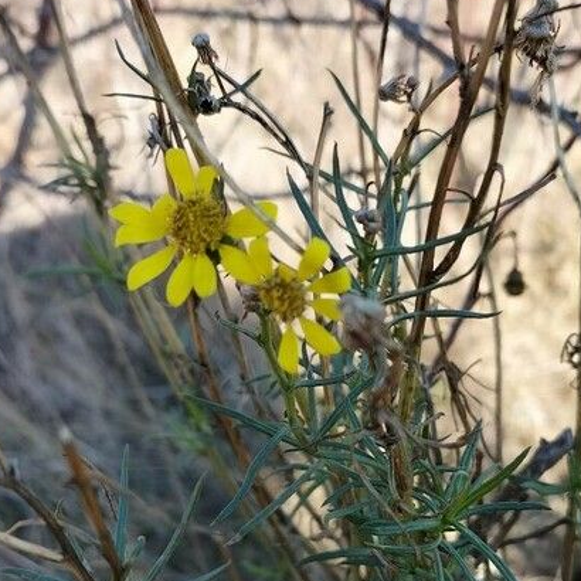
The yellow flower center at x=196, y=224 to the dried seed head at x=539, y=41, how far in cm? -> 6.4 cm
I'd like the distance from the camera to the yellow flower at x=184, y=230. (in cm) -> 25.8 cm
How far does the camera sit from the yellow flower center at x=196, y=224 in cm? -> 25.7 cm
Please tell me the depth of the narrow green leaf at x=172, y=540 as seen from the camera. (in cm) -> 26.0 cm
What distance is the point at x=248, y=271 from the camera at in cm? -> 25.1 cm
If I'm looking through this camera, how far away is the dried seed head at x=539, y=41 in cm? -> 25.1 cm
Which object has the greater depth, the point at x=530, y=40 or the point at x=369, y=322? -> the point at x=530, y=40
